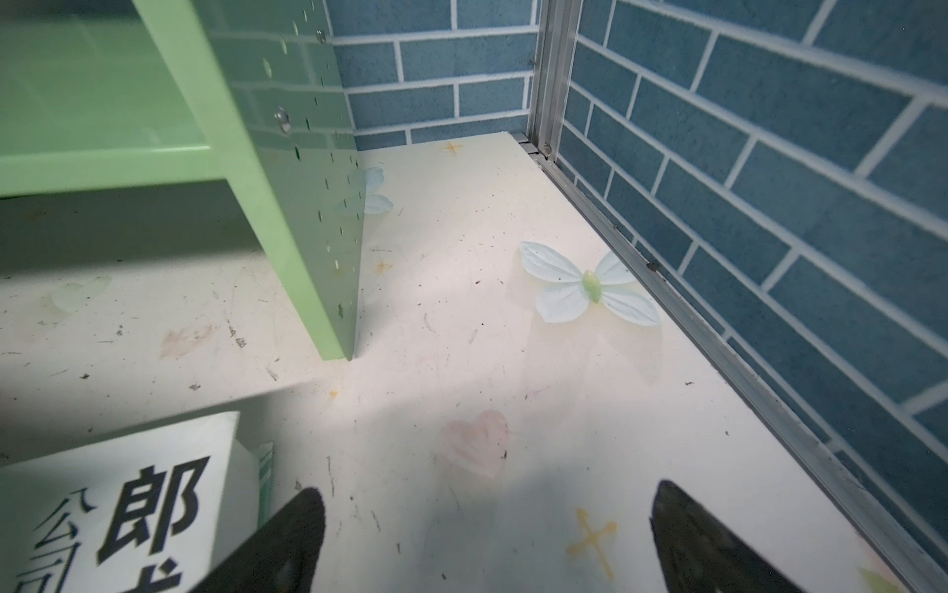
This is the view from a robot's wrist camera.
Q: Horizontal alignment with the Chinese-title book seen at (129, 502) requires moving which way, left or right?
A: Left.
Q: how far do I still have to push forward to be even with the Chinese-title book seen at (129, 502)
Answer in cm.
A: 2.1 cm.
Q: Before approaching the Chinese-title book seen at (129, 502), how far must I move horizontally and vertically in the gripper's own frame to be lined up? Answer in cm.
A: Left 13.0 cm and down 2.8 cm.
